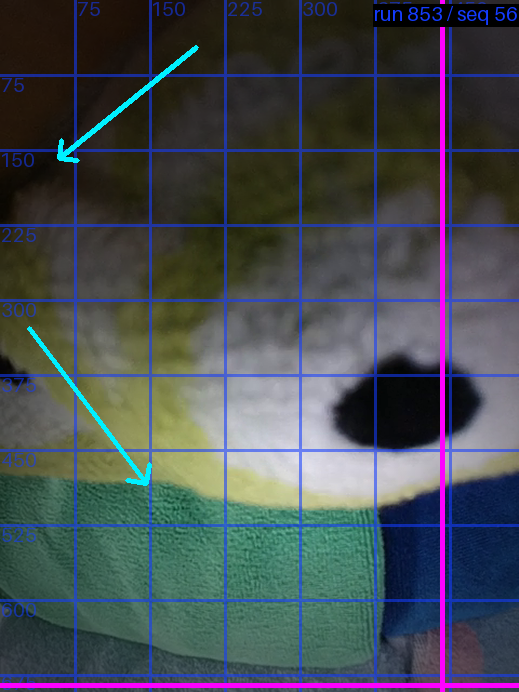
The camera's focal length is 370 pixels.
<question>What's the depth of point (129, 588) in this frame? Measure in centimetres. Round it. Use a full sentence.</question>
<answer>From the viewpoint of this photo, point (129, 588) is 9 cm away.</answer>
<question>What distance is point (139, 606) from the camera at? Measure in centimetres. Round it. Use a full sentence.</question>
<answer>By my estimate, point (139, 606) is 9 cm from the camera.</answer>
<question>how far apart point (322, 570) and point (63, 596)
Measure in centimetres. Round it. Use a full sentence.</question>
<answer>Measured in 3D, the distance from point (322, 570) to point (63, 596) is 9 cm.</answer>
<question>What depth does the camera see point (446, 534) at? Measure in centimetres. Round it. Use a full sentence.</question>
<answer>The distance from the camera to point (446, 534) is 10 cm.</answer>
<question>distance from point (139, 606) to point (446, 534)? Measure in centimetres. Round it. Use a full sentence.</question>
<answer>Measured point to point, point (139, 606) and point (446, 534) are 10 cm apart.</answer>
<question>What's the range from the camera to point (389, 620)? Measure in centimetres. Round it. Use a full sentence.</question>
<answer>From where the picture was taken, point (389, 620) is about 9 cm away.</answer>
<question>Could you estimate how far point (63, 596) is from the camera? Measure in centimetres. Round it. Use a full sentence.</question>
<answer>Measured from the camera, point (63, 596) is 9 cm away.</answer>
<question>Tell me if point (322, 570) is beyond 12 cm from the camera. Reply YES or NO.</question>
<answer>NO</answer>
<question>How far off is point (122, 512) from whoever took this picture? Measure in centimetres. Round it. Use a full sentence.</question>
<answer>In camera coordinates, point (122, 512) has a depth of 10 cm.</answer>
